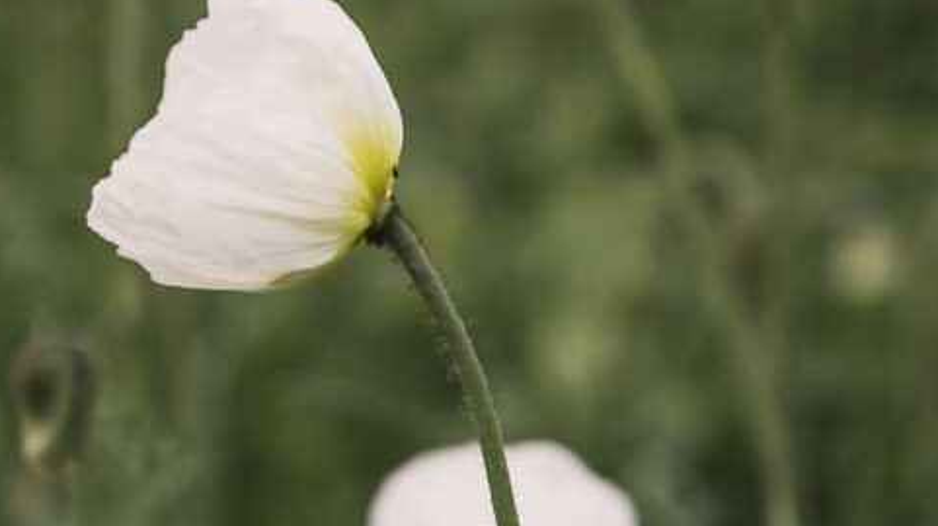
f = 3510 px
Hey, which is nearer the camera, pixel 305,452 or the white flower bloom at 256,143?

Should be the white flower bloom at 256,143.

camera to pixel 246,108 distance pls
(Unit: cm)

Looks like 39.4 cm.

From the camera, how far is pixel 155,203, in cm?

Maybe 39.7 cm.

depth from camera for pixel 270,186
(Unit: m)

That's 0.397 m.

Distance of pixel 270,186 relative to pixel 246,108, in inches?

approx 0.4 in

